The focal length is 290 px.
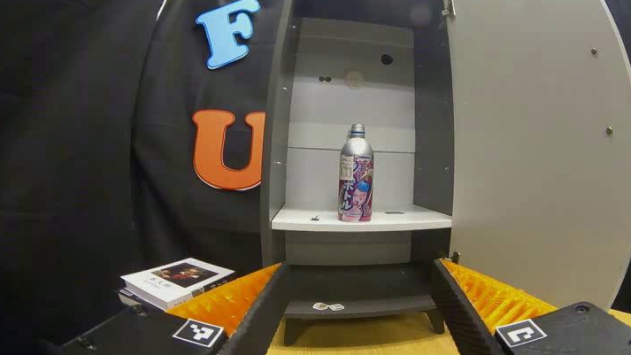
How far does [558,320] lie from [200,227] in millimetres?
1002

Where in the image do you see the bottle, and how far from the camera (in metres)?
(357, 175), 0.494 metres

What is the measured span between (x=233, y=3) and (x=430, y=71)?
2.977 feet

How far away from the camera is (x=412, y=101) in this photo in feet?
2.417

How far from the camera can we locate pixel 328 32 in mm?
717

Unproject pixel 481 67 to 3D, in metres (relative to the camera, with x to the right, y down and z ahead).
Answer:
(0.276, -0.205, 0.382)

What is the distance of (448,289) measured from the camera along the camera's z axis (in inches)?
4.84

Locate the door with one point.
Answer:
(543,121)

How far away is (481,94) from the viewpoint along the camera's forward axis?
390 mm

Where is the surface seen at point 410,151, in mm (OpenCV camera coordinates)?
(261, -78, 749)

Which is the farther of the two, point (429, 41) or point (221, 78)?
point (221, 78)

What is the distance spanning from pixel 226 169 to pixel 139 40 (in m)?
0.685

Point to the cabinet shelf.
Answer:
(406, 219)

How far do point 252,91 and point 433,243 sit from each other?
0.780 m

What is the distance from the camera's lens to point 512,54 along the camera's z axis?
11.64 inches

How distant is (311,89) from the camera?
73.2cm

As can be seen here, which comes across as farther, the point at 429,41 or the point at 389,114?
the point at 389,114

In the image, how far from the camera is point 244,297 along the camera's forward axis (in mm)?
124

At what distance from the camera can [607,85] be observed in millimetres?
150

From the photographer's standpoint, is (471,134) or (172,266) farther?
(172,266)
